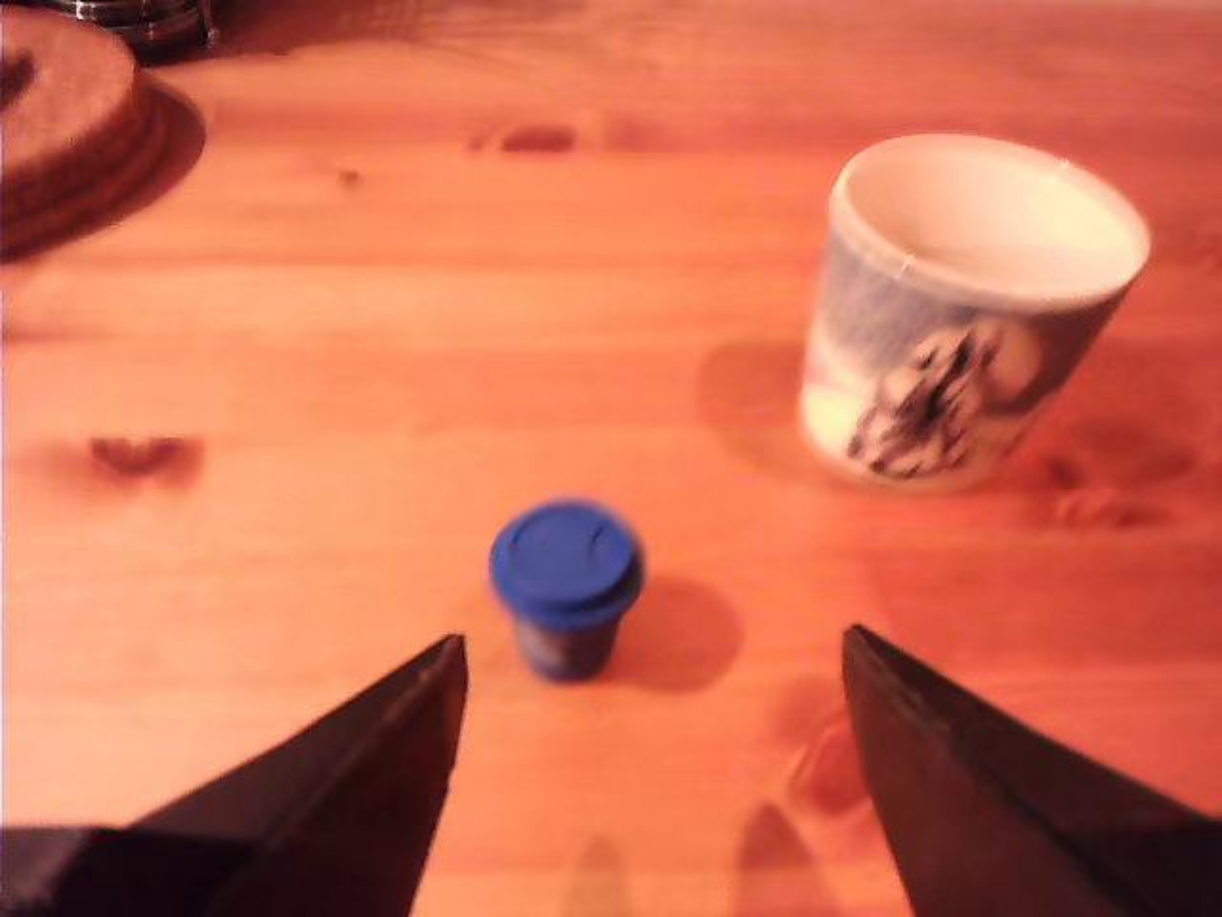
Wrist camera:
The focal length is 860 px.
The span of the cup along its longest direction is 10.6 centimeters.
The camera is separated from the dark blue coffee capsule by 17.6 centimeters.
